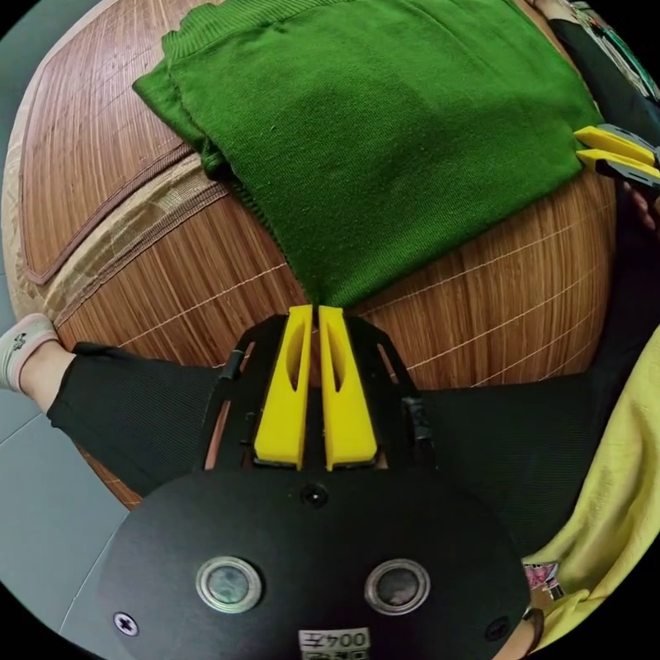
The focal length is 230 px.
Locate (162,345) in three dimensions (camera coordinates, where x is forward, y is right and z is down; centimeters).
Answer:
(21.2, -18.1, 1.9)

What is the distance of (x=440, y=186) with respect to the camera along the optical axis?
0.492ft

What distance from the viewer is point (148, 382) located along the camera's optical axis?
0.565 feet

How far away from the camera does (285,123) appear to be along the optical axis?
0.411ft

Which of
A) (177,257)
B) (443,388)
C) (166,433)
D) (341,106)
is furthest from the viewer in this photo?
(443,388)

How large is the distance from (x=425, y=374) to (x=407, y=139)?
0.213 m

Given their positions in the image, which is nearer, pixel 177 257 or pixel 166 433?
pixel 166 433

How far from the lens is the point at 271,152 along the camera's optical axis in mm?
132

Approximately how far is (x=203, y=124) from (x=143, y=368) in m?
0.227

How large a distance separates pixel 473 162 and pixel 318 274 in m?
0.162

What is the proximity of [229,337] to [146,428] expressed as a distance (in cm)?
11.4

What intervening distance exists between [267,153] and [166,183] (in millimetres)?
106

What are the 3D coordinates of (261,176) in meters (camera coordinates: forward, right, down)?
(0.137, -0.047, -0.108)

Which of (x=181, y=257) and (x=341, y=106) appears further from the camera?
(x=181, y=257)

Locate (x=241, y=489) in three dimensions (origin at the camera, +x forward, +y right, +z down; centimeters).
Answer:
(4.7, -2.1, 4.0)

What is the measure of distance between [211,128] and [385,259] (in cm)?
17.1

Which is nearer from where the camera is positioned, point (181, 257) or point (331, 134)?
point (331, 134)

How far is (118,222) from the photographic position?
6.16 inches

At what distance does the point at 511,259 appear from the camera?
184 millimetres

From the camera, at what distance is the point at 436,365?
0.736ft

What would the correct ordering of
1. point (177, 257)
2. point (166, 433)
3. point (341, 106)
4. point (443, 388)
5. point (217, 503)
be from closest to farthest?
point (217, 503) < point (341, 106) < point (166, 433) < point (177, 257) < point (443, 388)

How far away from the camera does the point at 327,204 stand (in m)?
0.152

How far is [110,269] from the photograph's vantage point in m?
0.175
